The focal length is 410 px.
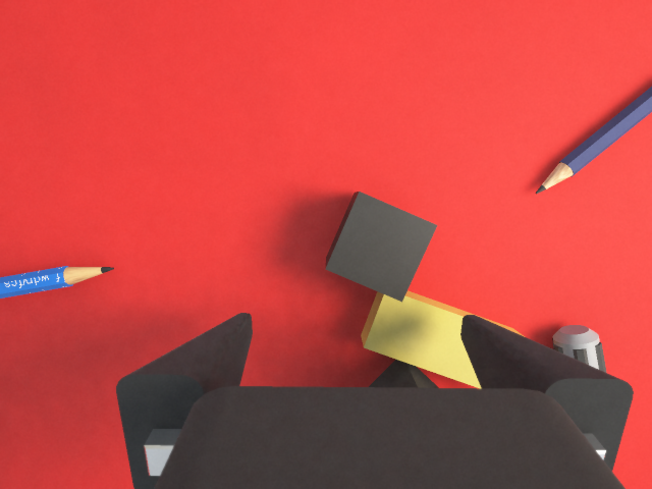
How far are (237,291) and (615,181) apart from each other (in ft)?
0.549

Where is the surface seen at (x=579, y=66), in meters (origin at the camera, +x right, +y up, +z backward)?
(0.103, 0.072, -0.168)

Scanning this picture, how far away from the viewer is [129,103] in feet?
0.562

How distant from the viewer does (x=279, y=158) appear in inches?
6.82

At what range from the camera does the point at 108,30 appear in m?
0.168

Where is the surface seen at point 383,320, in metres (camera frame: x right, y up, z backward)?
(0.023, -0.030, -0.165)

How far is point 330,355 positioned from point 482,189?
0.318ft

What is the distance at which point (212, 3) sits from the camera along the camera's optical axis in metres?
0.166

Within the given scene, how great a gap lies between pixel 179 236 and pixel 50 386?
0.092 metres

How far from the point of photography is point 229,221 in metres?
0.176

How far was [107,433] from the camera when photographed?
7.41 inches

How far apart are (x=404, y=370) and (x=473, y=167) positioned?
89mm

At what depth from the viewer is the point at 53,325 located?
0.183m

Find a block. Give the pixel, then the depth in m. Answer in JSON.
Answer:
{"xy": [379, 246], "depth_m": 0.146}

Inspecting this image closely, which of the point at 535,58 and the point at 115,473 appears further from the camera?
the point at 115,473

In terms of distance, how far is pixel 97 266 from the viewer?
17.9cm

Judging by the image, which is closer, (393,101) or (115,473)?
(393,101)
